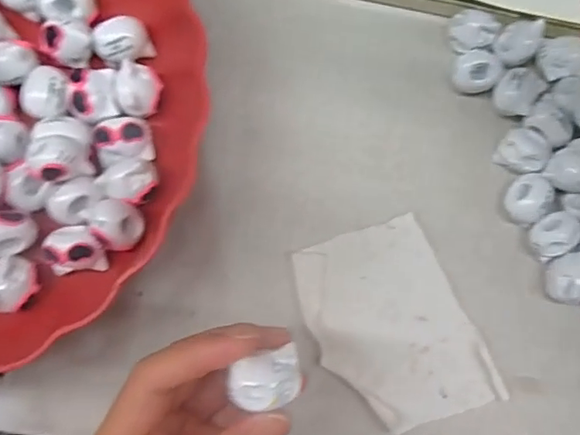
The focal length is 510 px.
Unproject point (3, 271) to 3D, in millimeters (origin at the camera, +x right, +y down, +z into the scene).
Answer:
(-129, 25, 251)

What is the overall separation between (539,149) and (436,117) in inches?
2.20

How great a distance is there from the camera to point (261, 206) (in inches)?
10.63

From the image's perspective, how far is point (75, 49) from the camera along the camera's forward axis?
0.267 metres

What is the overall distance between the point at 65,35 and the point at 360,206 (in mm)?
163

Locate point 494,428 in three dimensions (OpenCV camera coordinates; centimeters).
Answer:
(10.1, 10.4, 23.9)

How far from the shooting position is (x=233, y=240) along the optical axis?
26.7 cm

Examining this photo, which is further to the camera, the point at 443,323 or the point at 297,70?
the point at 297,70

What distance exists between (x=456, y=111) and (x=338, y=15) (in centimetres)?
8.3

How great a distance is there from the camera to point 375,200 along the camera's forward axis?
26.7 cm

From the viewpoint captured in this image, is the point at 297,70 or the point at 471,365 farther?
the point at 297,70

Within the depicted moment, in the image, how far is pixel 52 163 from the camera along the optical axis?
239 millimetres

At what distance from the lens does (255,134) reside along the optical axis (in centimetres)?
27.9

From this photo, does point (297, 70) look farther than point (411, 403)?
Yes

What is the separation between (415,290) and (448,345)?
3.2cm

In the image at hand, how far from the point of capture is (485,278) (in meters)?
0.254

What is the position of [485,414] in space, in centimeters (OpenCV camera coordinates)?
(9.6, 9.7, 24.1)

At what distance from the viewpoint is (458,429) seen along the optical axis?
239 mm

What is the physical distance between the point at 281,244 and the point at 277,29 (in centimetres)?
11.8

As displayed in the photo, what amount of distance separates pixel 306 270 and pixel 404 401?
81 mm

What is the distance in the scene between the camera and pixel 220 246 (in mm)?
267
